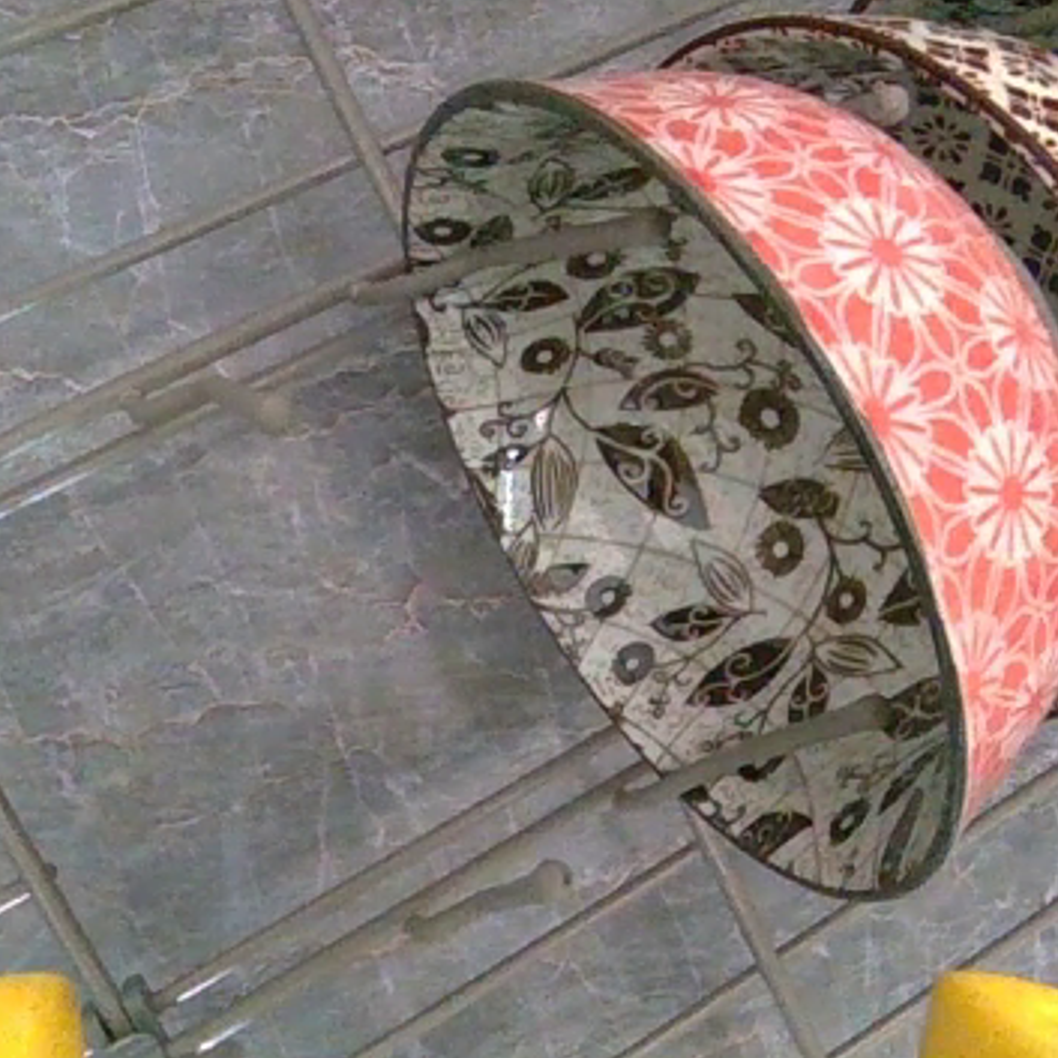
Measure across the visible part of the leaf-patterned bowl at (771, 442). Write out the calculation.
Actual size ≈ 8.5 cm
Opposite edges: (590, 82), (976, 811)
Size in pixels = √((976 - 590)² + (811 - 82)²) = 825 px
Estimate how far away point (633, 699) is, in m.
0.206
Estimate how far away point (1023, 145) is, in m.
0.136
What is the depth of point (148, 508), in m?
0.233
